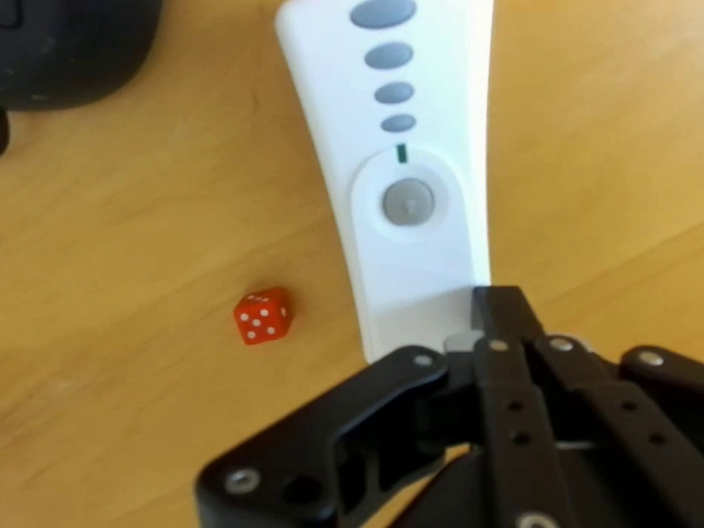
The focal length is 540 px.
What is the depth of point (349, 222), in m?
0.167
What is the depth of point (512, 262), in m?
0.202
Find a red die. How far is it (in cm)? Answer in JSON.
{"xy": [263, 316], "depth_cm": 19.7}
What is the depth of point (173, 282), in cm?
20.6
